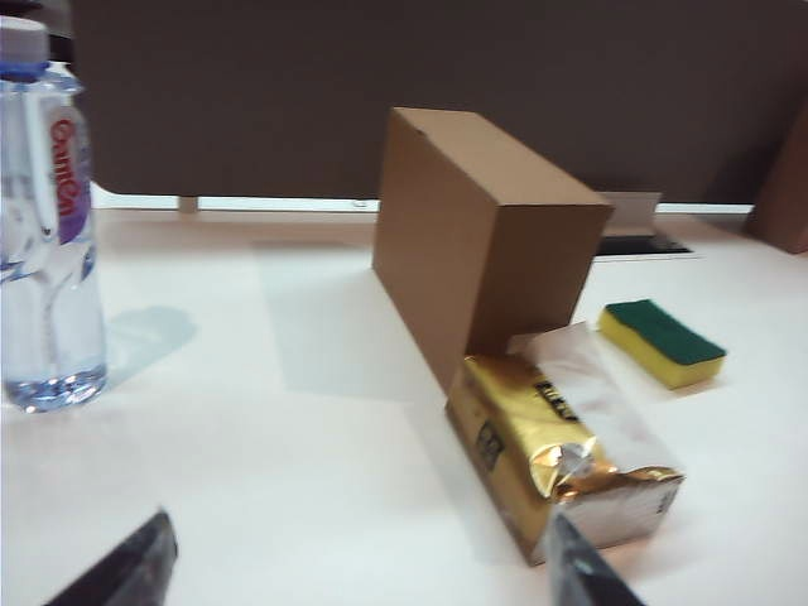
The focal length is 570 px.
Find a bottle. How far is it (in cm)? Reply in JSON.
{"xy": [54, 350], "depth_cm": 36.9}
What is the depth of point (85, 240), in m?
0.345
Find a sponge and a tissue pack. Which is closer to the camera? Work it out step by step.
Sponge: at (665, 347), depth ≈ 54.1 cm
Tissue pack: at (539, 461), depth ≈ 34.5 cm
Compare the depths: 34.5 < 54.1
Closer to the camera: tissue pack
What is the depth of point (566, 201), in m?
0.391
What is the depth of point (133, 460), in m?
0.363
